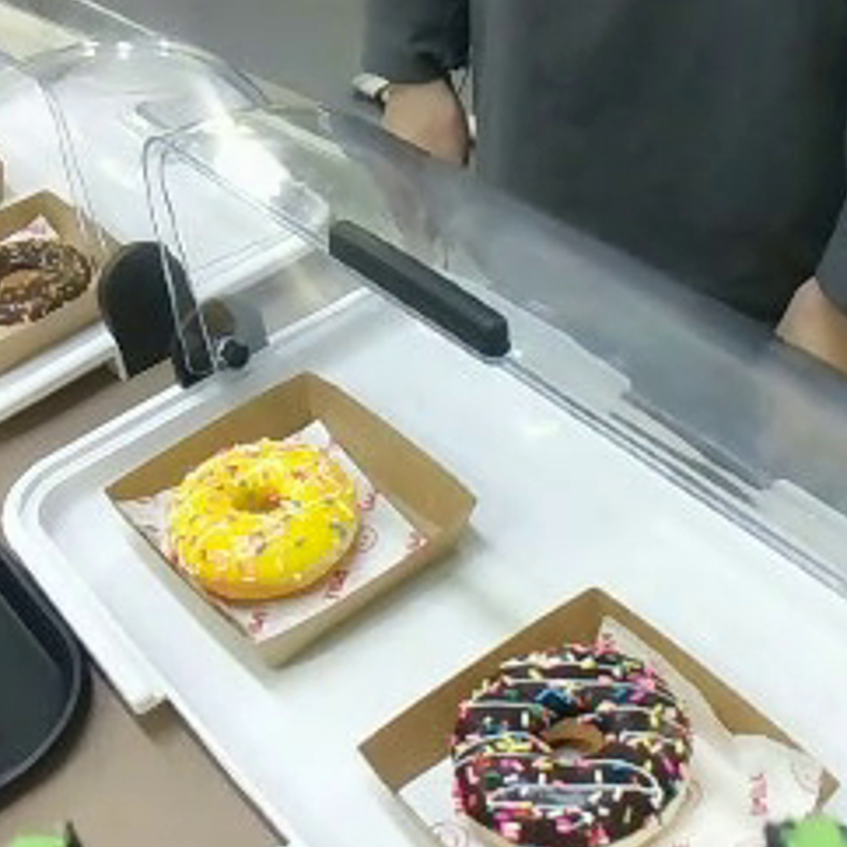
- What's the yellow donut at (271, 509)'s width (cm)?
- roughly 8.5 cm
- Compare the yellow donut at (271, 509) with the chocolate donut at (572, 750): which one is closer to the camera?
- the chocolate donut
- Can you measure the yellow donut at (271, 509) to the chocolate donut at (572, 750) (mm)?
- roughly 203 mm
